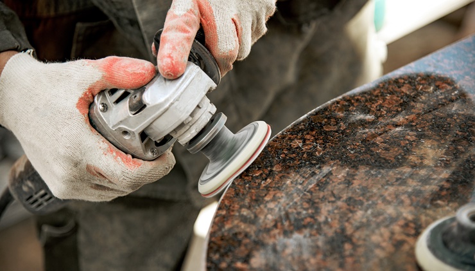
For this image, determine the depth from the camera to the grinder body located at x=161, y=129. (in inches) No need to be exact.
24 in.
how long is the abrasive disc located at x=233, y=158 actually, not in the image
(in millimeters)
98 mm.
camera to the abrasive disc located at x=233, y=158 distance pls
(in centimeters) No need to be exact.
62 cm.
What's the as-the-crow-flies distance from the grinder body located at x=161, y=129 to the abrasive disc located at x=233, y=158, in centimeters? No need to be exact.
8 cm.
